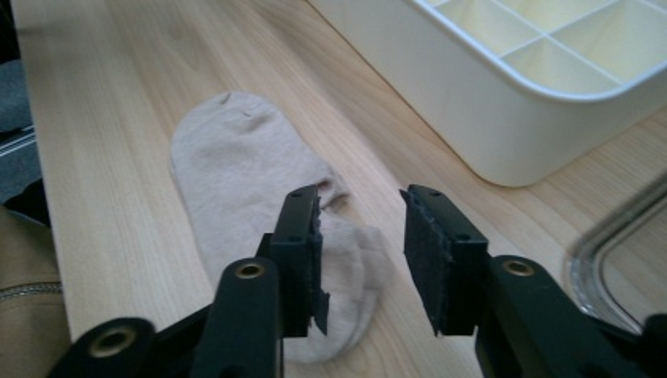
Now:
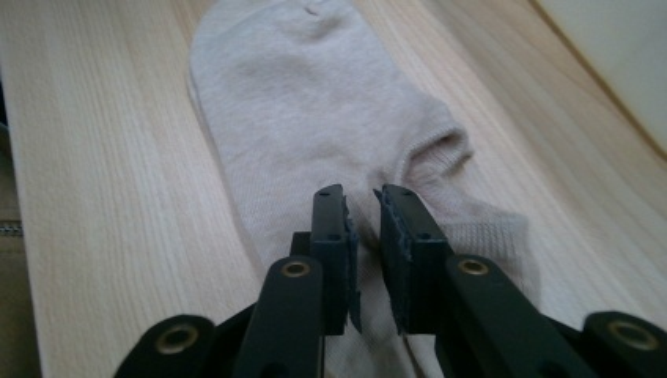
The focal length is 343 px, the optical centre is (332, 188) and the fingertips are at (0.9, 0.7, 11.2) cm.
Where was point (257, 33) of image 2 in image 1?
[212, 130]
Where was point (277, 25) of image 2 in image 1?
[225, 125]
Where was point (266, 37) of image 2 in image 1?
[218, 132]
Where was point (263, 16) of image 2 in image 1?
[216, 119]
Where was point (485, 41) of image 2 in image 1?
[366, 119]
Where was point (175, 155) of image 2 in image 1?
[164, 217]
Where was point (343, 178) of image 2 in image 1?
[264, 215]
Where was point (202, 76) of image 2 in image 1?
[177, 159]
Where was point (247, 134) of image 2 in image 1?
[206, 193]
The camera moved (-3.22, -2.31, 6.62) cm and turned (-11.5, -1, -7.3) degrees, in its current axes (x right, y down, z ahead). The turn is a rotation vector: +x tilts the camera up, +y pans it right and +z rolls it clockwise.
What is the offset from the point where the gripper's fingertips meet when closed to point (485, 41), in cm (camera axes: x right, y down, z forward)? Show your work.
In image 1: (366, 119)
Lens distortion: small
Without the rotation = (366, 119) rotated by (11.5, 1, 7.3) degrees = (388, 49)
Parallax in x = 388 − 485 = -97 px
Pixels from centre = 388 − 332 = 56 px
Depth = (focal length × move right − pixels from centre × move ahead) / parallax = (343 × (-3.22) − 56 × 6.62) / (-97) = (-1104.46 − 370.72) / (-97) = -1475.18 / (-97) = 15.2 cm
Right of the camera = (x − centre x) × depth / focal length = (485 − 332) × 15.2 / 343 = 6.8 cm
Down from the camera = (y − centre y) × depth / focal length = (41 − 188) × 15.2 / 343 = -6.5 cm
Offset = (right, down, depth) − fingertips = (6.8, -6.5, 15.2) − (0.9, 0.7, 11.2) = (5.9, -7.2, 4.0) cm
If I closed now, would that point be between the fingertips? no
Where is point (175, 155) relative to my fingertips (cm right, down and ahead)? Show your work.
In image 1: (164, 217)
Lens distortion: small
Without the rotation = (164, 217) rotated by (11.5, 1, 7.3) degrees = (172, 127)
Parallax in y = 127 − 155 = -28 px
Pixels from centre = 127 − 188 = -61 px
Depth = (focal length × move down − pixels from centre × move ahead) / parallax = (343 × (-2.31) − (-61) × 6.62) / (-28) = (-792.33 − (-403.82)) / (-28) = -388.51 / (-28) = 13.9 cm
Right of the camera = (x − centre x) × depth / focal length = (175 − 332) × 13.9 / 343 = -6.4 cm
Down from the camera = (y − centre y) × depth / focal length = (155 − 188) × 13.9 / 343 = -1.3 cm
Offset = (right, down, depth) − fingertips = (-6.4, -1.3, 13.9) − (0.9, 0.7, 11.2) = (-7.3, -2.0, 2.7) cm
If I closed now, would that point be between the fingertips? no
